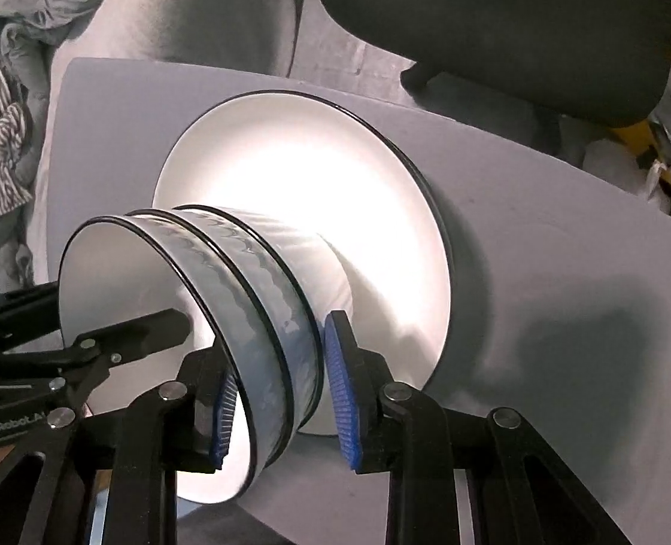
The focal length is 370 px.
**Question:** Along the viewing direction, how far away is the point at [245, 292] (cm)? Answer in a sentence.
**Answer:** It's 9.1 cm away.

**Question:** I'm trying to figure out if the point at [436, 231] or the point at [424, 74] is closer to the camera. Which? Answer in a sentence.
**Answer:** The point at [436, 231] is the nearer one.

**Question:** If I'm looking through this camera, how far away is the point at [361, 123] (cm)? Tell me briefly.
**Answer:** Depth: 13.0 cm.

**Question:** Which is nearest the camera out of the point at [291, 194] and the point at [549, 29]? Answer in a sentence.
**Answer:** The nearer one is the point at [291, 194].

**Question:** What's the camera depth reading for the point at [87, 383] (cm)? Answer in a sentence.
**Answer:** I'd estimate 9.9 cm.

